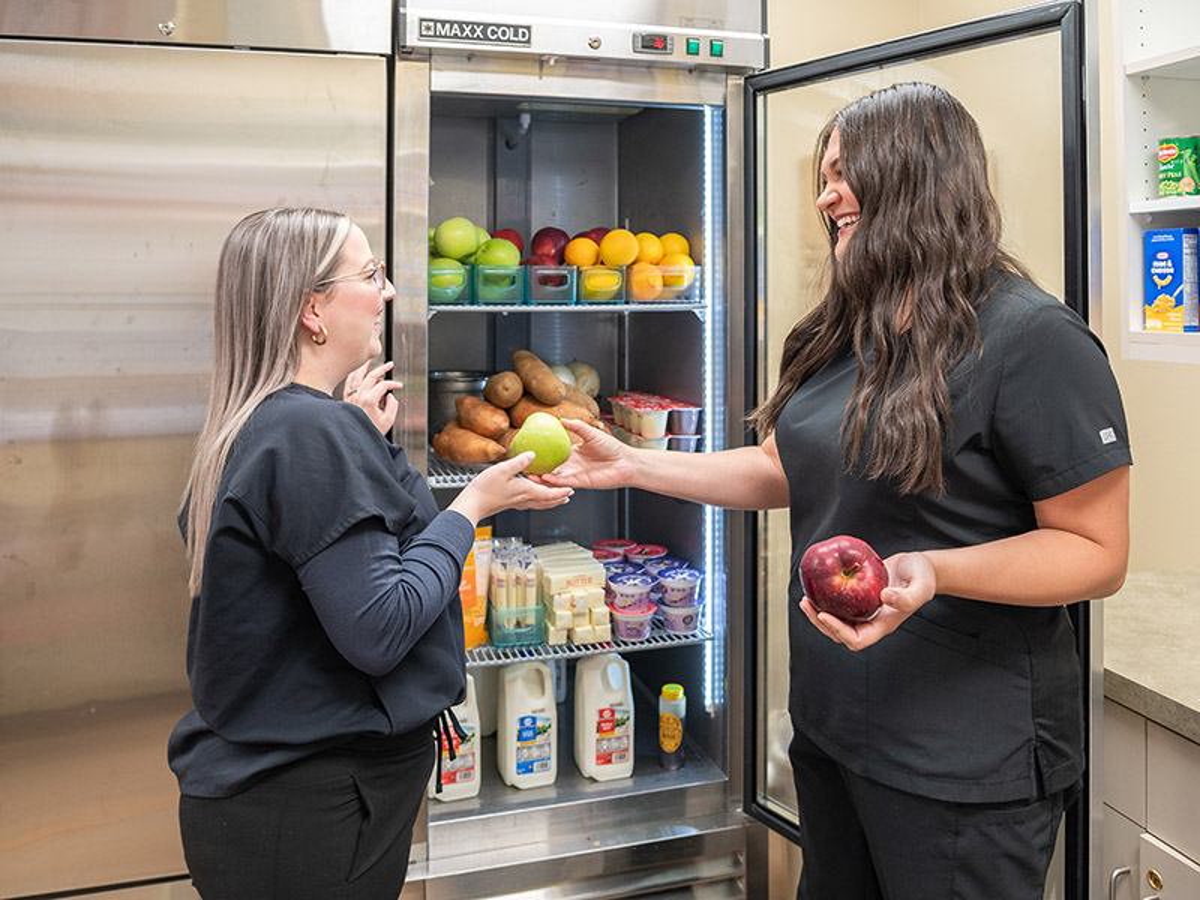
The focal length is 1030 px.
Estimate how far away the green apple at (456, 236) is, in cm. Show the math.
Endpoints: (433, 240), (479, 240)
Actual size ≈ 10.2 cm
Apparent size = 479 - 433 = 46 px
Depth = focal length · actual size / apparent size = 1030 · 10.2 / 46 = 228.4 cm
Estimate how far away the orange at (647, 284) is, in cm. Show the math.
Endpoints: (644, 262), (644, 301)
Actual size ≈ 8.9 cm
Apparent size = 301 - 262 = 39 px
Depth = focal length · actual size / apparent size = 1030 · 8.9 / 39 = 235.1 cm
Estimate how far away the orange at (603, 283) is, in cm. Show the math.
Endpoints: (578, 283), (623, 283)
Actual size ≈ 10.2 cm
Apparent size = 623 - 578 = 45 px
Depth = focal length · actual size / apparent size = 1030 · 10.2 / 45 = 233.5 cm
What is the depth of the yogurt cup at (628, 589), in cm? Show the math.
Endpoints: (606, 591), (652, 591)
Actual size ≈ 10.3 cm
Apparent size = 652 - 606 = 46 px
Depth = focal length · actual size / apparent size = 1030 · 10.3 / 46 = 230.6 cm
